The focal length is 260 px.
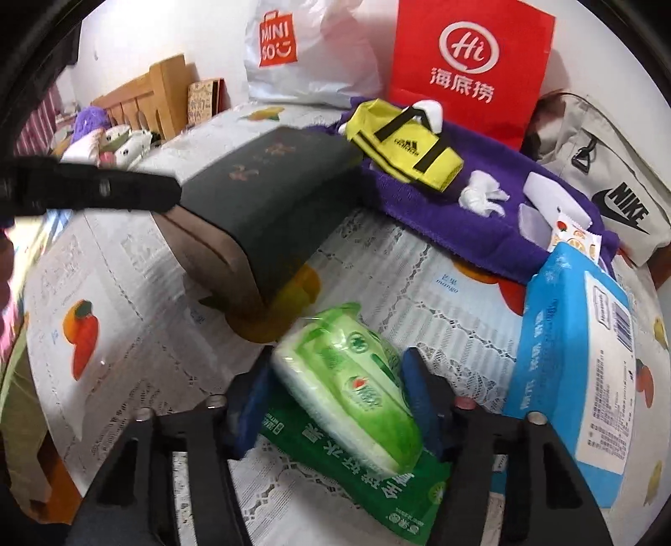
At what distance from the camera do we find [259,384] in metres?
0.087

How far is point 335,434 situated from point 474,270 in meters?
0.153

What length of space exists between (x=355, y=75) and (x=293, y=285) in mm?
360

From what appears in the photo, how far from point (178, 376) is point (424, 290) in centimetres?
16.5

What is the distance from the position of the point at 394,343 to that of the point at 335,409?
6.7 centimetres

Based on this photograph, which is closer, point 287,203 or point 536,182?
point 287,203

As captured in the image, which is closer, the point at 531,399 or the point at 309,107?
the point at 531,399

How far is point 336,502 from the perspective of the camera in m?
0.093

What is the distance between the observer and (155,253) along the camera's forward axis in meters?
0.171

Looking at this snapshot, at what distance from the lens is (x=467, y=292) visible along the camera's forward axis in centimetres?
16.7

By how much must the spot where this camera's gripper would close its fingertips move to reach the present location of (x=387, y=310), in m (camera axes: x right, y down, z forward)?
(0.028, -0.021, 0.028)

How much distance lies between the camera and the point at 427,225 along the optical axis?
170 mm

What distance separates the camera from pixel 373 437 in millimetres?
84

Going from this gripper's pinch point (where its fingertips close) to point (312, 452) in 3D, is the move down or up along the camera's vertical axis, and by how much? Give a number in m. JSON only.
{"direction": "down", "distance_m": 0.042}

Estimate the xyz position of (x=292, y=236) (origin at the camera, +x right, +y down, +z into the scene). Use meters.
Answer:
(-0.026, -0.027, 0.137)

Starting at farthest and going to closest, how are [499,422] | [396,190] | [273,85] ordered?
1. [273,85]
2. [396,190]
3. [499,422]

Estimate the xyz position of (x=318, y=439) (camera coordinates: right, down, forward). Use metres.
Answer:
(-0.011, 0.072, 0.106)

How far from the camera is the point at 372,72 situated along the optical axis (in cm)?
31.4

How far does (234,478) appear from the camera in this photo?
0.314 ft

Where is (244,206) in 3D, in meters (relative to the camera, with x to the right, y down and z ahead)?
(-0.045, -0.037, 0.112)

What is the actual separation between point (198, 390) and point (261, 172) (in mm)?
126

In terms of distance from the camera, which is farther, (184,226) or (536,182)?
(536,182)

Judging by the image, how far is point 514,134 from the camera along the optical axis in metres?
0.270

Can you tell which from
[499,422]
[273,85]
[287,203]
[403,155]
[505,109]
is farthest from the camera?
[273,85]

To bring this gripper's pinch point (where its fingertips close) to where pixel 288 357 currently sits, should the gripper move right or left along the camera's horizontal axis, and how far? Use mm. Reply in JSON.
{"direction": "left", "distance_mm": 22}

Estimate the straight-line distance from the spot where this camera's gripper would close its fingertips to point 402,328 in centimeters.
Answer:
4.4

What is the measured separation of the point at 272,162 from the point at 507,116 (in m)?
0.350
